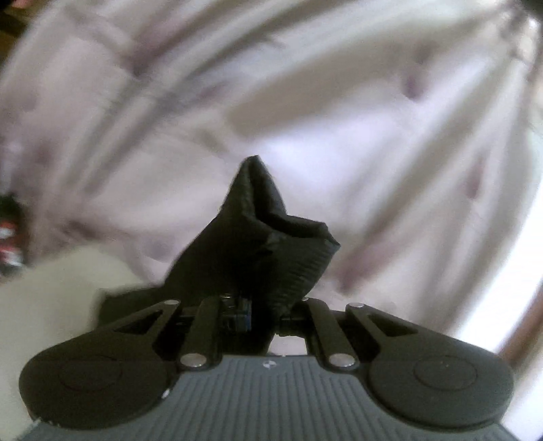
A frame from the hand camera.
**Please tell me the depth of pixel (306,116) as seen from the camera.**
17.8 in

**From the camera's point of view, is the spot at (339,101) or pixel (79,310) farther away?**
the spot at (339,101)

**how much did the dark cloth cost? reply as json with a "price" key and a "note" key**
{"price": null, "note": "can't tell the price from a photo"}

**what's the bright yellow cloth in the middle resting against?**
the cloth is black, not yellow

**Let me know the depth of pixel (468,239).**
21.1 in

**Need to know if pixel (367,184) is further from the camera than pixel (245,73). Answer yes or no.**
yes

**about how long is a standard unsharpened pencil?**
about 19 cm (7.5 inches)

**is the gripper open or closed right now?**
it's closed, pinching some fabric between its fingers.

